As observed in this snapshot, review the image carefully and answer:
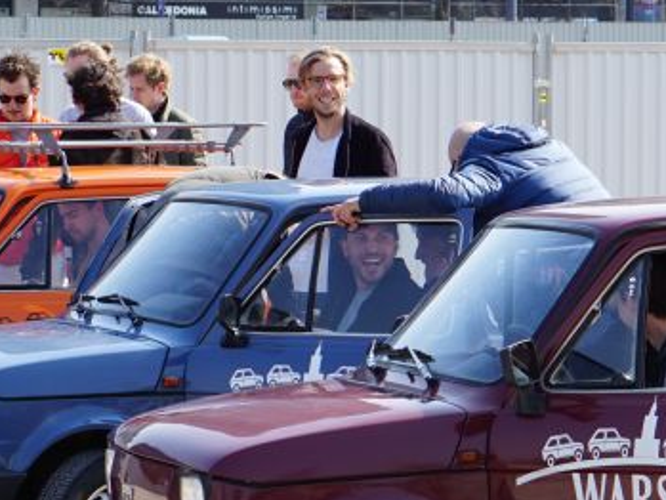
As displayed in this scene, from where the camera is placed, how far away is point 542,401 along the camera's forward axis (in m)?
7.89

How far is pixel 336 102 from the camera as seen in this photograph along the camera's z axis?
12.9m

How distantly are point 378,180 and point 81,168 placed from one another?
6.95ft

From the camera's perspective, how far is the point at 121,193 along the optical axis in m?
12.4

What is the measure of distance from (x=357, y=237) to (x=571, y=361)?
2645 millimetres

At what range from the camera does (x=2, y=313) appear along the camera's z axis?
12.4m

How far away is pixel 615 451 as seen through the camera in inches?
311

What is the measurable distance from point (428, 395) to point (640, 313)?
2.20ft

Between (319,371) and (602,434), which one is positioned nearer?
(602,434)

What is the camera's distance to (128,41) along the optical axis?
21955 mm

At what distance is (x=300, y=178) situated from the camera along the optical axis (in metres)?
12.4

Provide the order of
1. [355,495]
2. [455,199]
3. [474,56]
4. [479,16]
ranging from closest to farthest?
[355,495], [455,199], [474,56], [479,16]

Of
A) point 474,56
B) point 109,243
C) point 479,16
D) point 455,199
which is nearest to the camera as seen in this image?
point 455,199

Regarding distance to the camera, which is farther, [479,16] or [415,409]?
[479,16]

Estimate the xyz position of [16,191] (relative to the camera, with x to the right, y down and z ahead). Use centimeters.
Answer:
(-144, -27, 1242)

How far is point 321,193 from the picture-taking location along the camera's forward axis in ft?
34.8

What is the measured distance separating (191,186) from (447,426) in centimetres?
375

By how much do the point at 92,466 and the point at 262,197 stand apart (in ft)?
4.26

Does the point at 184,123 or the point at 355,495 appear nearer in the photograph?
the point at 355,495

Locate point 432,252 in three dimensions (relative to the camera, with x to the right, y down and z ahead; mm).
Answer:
(384, 11, 10561)

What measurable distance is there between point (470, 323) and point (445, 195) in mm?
1914

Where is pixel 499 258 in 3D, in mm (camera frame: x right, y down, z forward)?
(517, 27, 8490)

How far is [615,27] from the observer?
45.5 m
